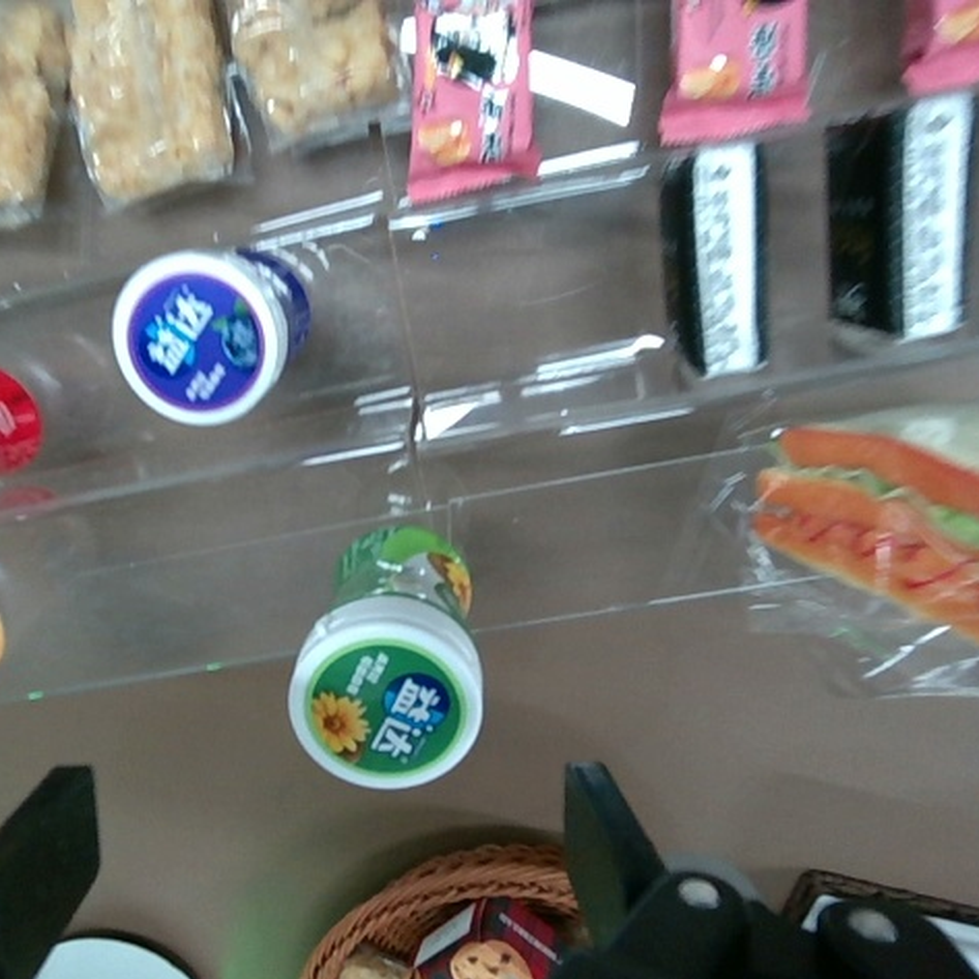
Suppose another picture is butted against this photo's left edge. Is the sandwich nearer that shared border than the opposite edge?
no
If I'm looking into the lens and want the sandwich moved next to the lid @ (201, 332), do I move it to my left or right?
right
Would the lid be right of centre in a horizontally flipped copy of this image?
yes
